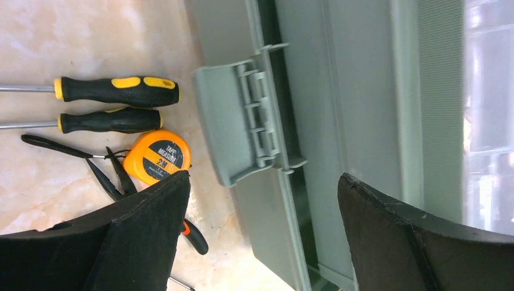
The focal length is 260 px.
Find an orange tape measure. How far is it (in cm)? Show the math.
Location: (157, 156)
Endpoints: (125, 168), (187, 143)
Apparent span = sqrt((187 - 125)**2 + (168 - 143)**2) = 67 px
Physical span ~ 6.4 cm
Distance from the camera = focal length * physical span / apparent span = 260 * 6.4 / 67 = 24.8 cm
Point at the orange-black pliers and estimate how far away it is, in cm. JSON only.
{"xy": [121, 177], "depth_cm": 25.4}
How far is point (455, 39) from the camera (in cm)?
15.1
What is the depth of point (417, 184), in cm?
16.7
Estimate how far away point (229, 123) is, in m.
0.20
